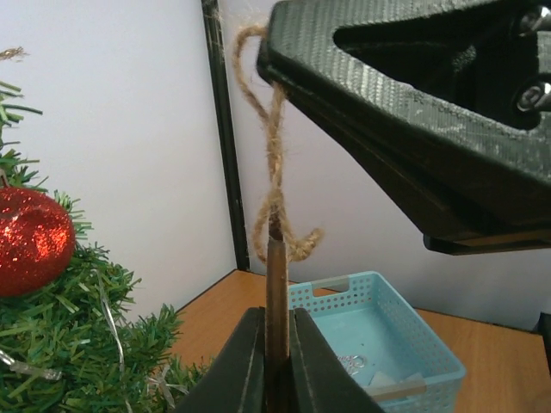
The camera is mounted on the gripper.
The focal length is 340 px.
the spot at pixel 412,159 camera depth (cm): 8
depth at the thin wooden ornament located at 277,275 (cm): 8
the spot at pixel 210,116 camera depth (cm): 88
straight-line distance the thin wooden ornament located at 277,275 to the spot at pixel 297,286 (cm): 64
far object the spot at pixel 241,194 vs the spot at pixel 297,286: spot at pixel 241,194
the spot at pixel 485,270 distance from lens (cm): 69
